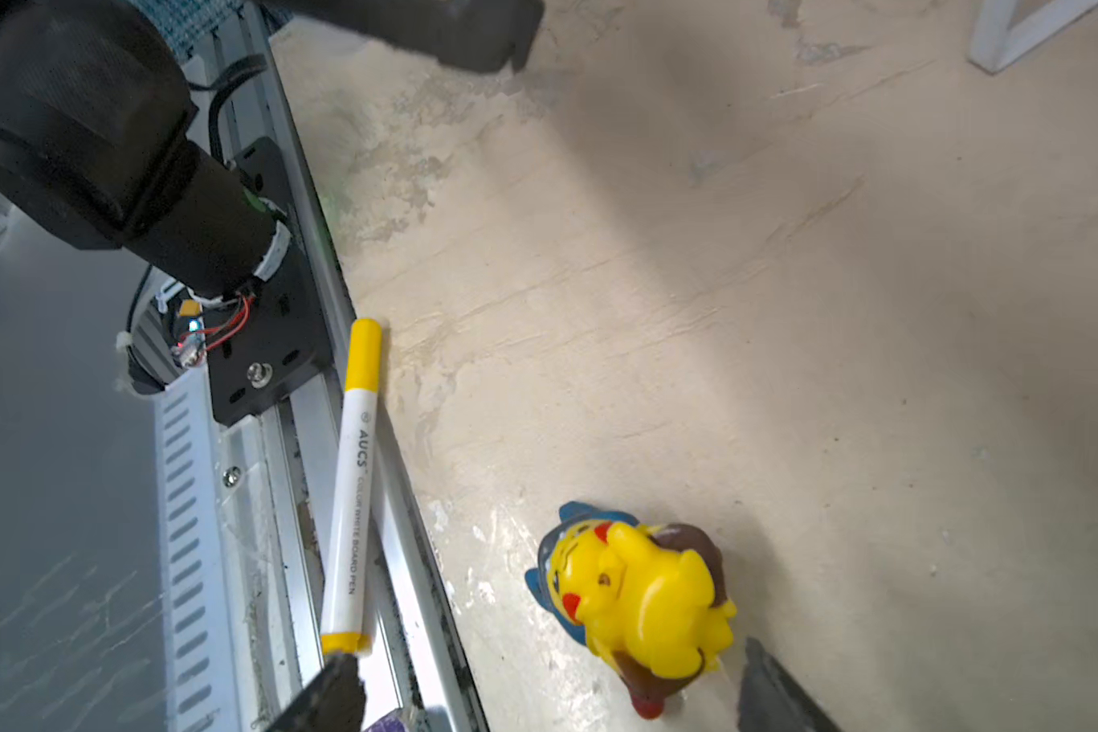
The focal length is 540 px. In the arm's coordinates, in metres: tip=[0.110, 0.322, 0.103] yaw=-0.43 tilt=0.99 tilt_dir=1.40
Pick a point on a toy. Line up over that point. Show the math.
Toy: at (639, 600)
Spot straight below the gripper: (620, 686)
Gap right in the picture ≈ 0.008 m
Gap up in the picture ≈ 0.018 m
Picture right, in the arm's axes = (cos(yaw), sin(yaw)) = (cos(-0.43), sin(-0.43)) = (0.909, -0.417)
Picture up, in the arm's axes = (-sin(yaw), cos(yaw)) = (0.417, 0.909)
Move = gap right × picture right + gap up × picture up = 0.008 × (0.909, -0.417) + 0.018 × (0.417, 0.909) = (0.015, 0.013) m
Goal = tip + move = (0.110, 0.322) + (0.015, 0.013) = (0.125, 0.335) m
Distance to move = √(0.015² + 0.013²) = 0.01985 m
Already lined up (within 0.02 m)? 0.01985 < 0.02, so yes
